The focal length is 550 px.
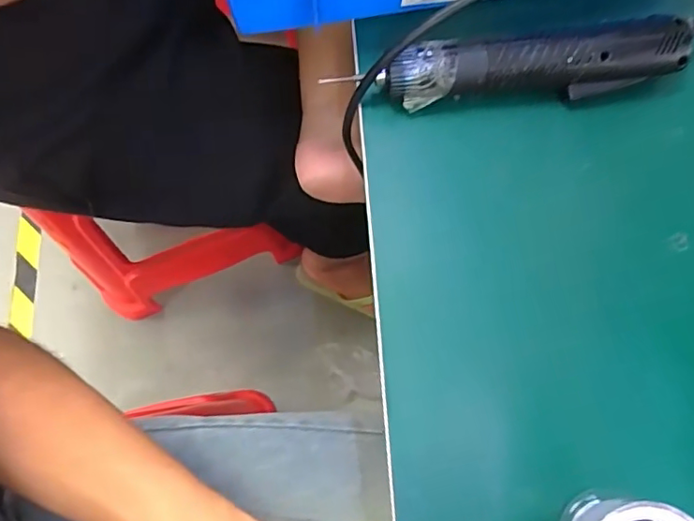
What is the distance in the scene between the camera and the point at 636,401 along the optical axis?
35.6 cm

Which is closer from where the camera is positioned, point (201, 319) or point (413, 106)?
point (413, 106)

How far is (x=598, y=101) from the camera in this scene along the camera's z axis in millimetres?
369

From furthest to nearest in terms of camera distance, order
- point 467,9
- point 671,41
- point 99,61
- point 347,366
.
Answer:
point 347,366, point 99,61, point 467,9, point 671,41

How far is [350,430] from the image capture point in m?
0.471

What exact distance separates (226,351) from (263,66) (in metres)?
0.659

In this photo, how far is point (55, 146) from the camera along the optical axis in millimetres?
469

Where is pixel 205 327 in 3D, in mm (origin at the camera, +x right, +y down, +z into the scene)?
(-284, 135, 1110)

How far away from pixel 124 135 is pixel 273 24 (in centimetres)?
20.8

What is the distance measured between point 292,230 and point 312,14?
1.036 ft

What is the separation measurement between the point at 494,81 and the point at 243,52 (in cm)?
29.0

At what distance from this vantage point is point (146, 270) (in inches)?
37.38

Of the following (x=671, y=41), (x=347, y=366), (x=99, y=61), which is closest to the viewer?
(x=671, y=41)

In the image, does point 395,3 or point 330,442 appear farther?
point 330,442

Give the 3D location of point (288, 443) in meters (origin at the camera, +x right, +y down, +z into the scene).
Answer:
(-0.048, 0.151, 0.454)

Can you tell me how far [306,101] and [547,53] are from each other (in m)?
0.237

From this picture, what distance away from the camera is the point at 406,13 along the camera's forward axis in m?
0.394

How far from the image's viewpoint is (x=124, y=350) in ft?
3.609

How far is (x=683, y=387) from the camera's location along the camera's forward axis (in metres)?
0.351

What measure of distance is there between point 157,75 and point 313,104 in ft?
0.465

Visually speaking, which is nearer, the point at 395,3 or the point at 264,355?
the point at 395,3

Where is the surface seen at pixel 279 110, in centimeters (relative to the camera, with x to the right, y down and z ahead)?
(-7.1, -15.9, 58.4)

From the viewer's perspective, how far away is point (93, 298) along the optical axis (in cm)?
114.8
